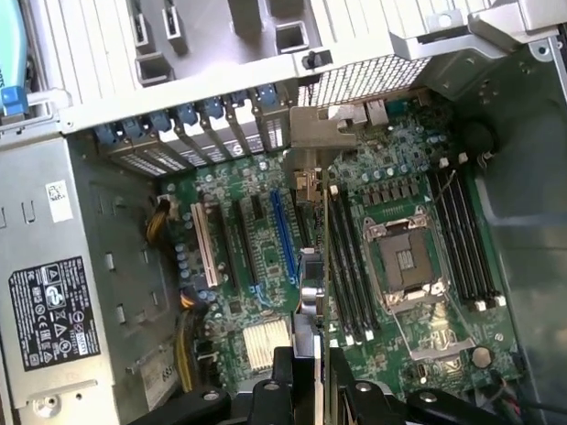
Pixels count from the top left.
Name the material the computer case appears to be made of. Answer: The case appears to be made of metal.
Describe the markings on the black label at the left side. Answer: The black label has white print, including small warning triangles and other symbols.
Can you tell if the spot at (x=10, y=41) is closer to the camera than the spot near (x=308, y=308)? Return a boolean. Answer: False
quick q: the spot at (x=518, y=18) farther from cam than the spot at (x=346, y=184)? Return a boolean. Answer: False
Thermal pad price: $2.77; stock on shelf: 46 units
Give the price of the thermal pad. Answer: $2.77
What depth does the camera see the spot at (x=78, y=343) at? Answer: Approximately 0.22 m
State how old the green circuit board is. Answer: The photo can't show how old the circuit board is.
